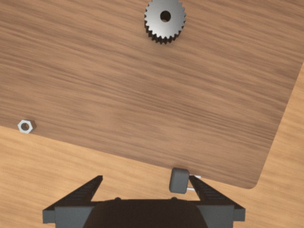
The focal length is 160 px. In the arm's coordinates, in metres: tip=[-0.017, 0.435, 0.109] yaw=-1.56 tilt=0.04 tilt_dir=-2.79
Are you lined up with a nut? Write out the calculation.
Nut: at (24, 127)
Spot straight below the gripper: (145, 152)
Error right in the image ≈ -0.157 m
Error up in the image ≈ 0.034 m
Image right, in the arm's axes = (cos(yaw), sin(yaw)) = (cos(-1.56), sin(-1.56)) = (0.011, -1.000)
Image up, in the arm's axes = (-sin(yaw), cos(yaw)) = (1.000, 0.011)
Move = error right · image right + error up · image up = -0.157 · (0.011, -1.000) + 0.034 · (1.000, 0.011) = (0.032, 0.157) m
New position = tip + move = (-0.017, 0.435) + (0.032, 0.157) = (0.015, 0.592) m
Distance to move = √(0.032² + 0.157²) = 0.160 m
Lined up (within 0.02 m)? 0.160 ≥ 0.02, so no
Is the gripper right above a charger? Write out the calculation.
Charger: at (180, 181)
Spot straight below the gripper: (145, 152)
Error right in the image ≈ 0.047 m
Error up in the image ≈ -0.035 m
Image right, in the arm's axes = (cos(yaw), sin(yaw)) = (cos(-1.56), sin(-1.56)) = (0.011, -1.000)
Image up, in the arm's axes = (-sin(yaw), cos(yaw)) = (1.000, 0.011)
Move = error right · image right + error up · image up = 0.047 · (0.011, -1.000) + (-0.035) · (1.000, 0.011) = (-0.034, -0.047) m
New position = tip + move = (-0.017, 0.435) + (-0.034, -0.047) = (-0.051, 0.388) m
Distance to move = √((-0.034)² + (-0.047)²) = 0.058 m
Lined up (within 0.02 m)? 0.058 ≥ 0.02, so no
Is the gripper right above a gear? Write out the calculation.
Gear: at (166, 14)
Spot straight below the gripper: (145, 152)
Error right in the image ≈ 0.021 m
Error up in the image ≈ 0.173 m
Image right, in the arm's axes = (cos(yaw), sin(yaw)) = (cos(-1.56), sin(-1.56)) = (0.011, -1.000)
Image up, in the arm's axes = (-sin(yaw), cos(yaw)) = (1.000, 0.011)
Move = error right · image right + error up · image up = 0.021 · (0.011, -1.000) + 0.173 · (1.000, 0.011) = (0.173, -0.019) m
New position = tip + move = (-0.017, 0.435) + (0.173, -0.019) = (0.156, 0.416) m
Distance to move = √(0.173² + (-0.019)²) = 0.174 m
Lined up (within 0.02 m)? 0.174 ≥ 0.02, so no
